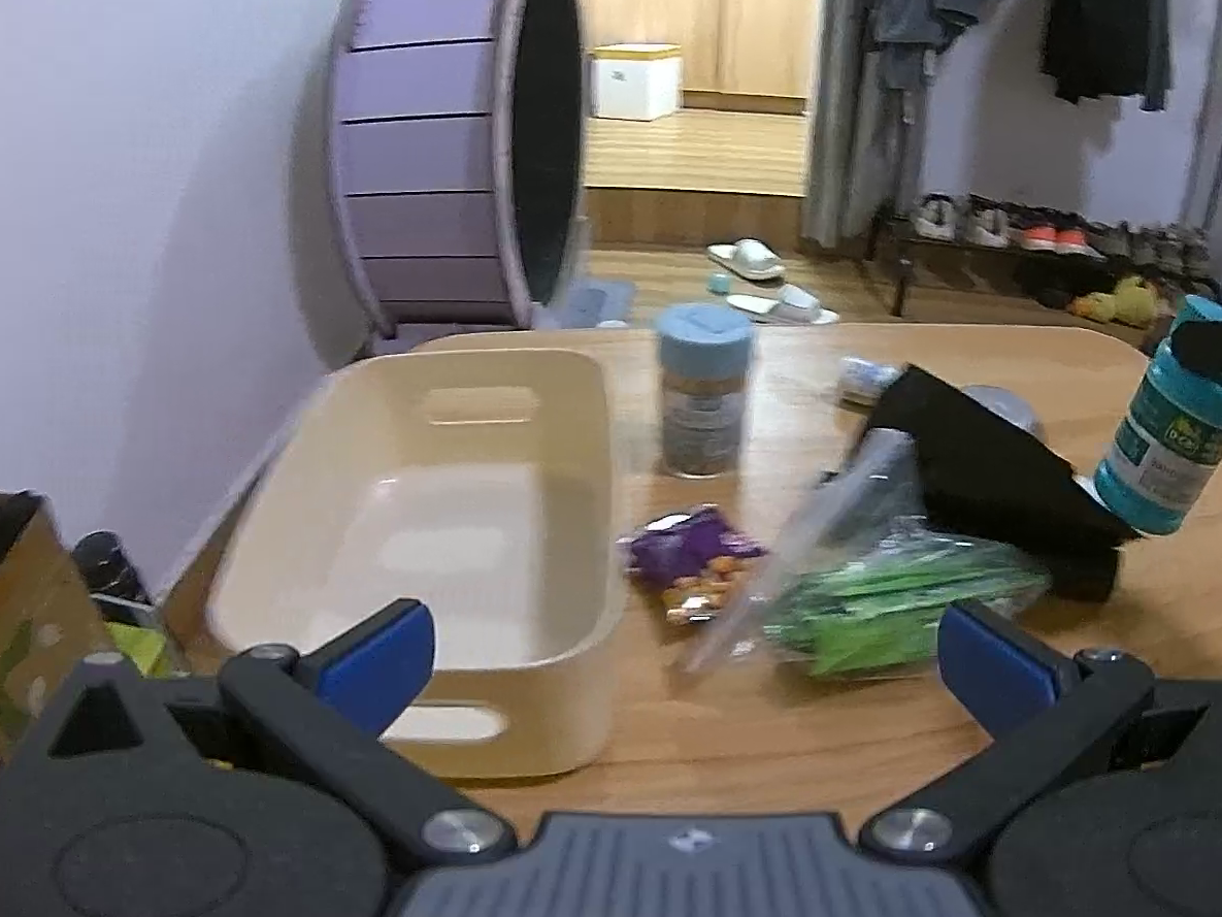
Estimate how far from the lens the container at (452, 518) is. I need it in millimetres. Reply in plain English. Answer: Looking through the camera, the container at (452, 518) is about 364 millimetres away.
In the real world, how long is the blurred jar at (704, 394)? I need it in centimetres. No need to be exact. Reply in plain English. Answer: The length of the blurred jar at (704, 394) is about 9 centimetres.
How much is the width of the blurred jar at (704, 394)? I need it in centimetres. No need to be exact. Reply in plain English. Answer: The blurred jar at (704, 394) has a width of 4 centimetres.
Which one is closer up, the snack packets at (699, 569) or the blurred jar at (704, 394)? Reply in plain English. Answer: Out of the snack packets at (699, 569) and the blurred jar at (704, 394), closest to the camera is the snack packets.
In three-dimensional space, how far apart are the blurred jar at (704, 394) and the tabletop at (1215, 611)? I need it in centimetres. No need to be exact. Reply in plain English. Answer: The direct distance between the blurred jar at (704, 394) and the tabletop at (1215, 611) works out to 29 centimetres.
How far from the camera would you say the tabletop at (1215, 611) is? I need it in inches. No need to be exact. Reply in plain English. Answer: The tabletop at (1215, 611) has a depth from the camera of 12 inches.
